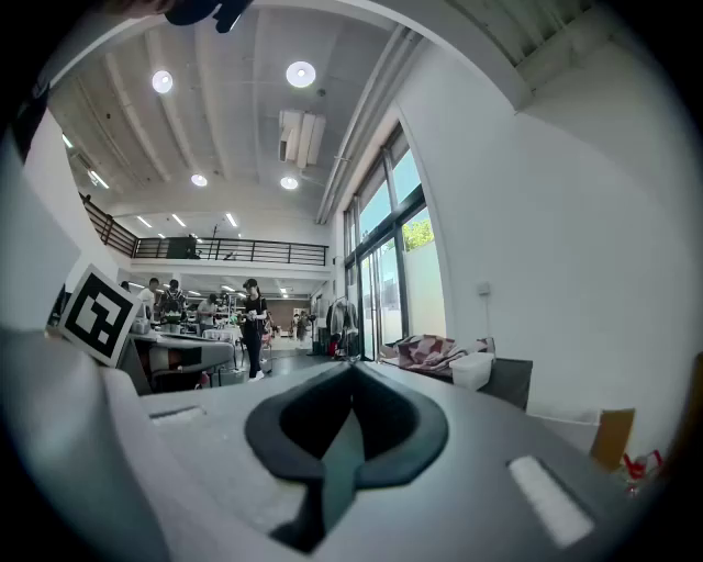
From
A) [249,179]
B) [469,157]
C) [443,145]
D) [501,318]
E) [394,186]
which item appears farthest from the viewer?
[249,179]

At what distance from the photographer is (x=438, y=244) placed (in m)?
1.444

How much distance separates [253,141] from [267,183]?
1551mm

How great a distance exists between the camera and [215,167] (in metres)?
3.583

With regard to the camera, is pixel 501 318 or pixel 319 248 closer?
pixel 501 318

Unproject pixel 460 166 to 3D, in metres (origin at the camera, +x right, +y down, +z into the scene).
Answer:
(0.968, -1.030, 1.140)

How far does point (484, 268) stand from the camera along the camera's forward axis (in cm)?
101.7

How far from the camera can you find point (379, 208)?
3.281 meters

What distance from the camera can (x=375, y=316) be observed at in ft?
10.420

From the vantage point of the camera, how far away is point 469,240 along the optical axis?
1.138m

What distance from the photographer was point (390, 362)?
785 millimetres

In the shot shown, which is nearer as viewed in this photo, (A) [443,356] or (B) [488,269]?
(A) [443,356]

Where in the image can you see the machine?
[508, 381]

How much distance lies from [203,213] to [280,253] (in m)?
2.801

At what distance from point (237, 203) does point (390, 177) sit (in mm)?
4769

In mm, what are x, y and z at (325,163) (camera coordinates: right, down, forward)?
(-771, -3466, 4192)

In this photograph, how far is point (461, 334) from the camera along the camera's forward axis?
1164 mm

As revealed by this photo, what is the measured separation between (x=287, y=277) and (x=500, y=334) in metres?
5.368
